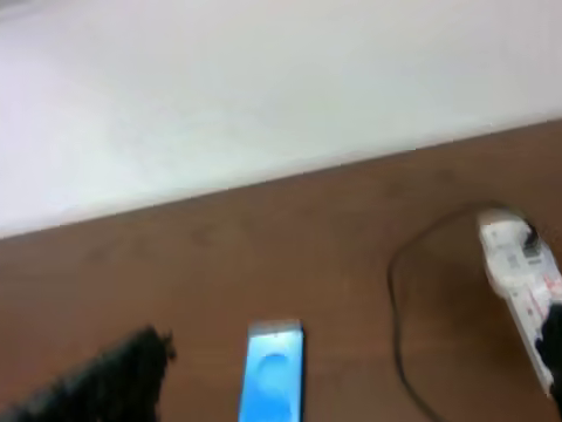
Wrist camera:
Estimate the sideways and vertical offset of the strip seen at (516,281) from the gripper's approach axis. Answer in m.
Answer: Right by 0.189 m, down by 0.166 m.
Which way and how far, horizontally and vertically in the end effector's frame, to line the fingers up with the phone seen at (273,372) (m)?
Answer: Left by 0.076 m, down by 0.283 m.
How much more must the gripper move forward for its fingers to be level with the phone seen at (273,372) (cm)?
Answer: 24.9 cm.
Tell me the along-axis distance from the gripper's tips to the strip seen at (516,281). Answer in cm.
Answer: 26.4 cm.
